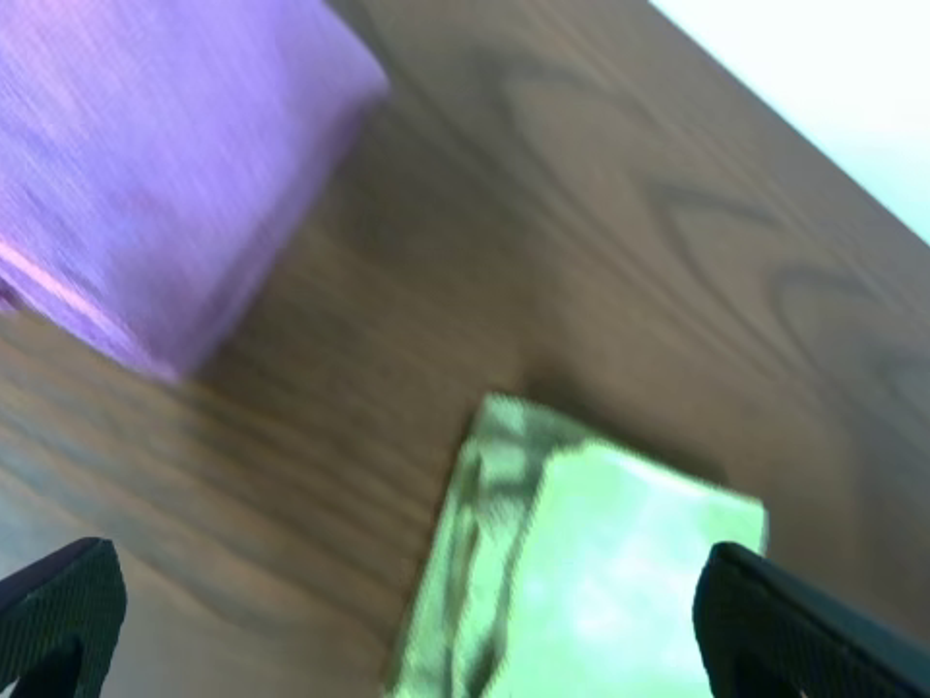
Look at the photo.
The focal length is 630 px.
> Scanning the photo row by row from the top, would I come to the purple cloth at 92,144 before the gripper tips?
Yes.
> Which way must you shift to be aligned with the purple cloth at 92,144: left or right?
Confirmed: left.
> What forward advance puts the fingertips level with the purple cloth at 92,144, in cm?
10.9 centimetres more.
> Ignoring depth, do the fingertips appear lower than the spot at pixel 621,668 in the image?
No.
